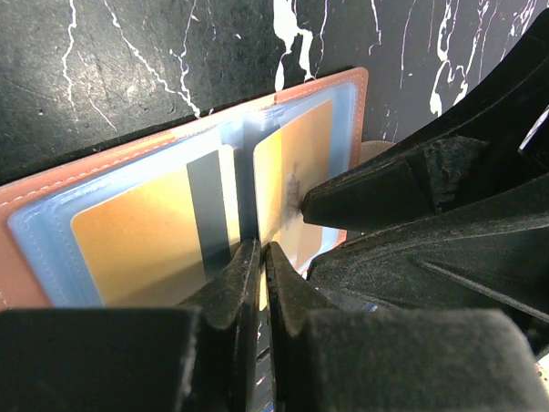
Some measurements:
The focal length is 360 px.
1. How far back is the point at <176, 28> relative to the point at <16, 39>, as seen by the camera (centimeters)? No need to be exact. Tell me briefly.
2 centimeters farther.
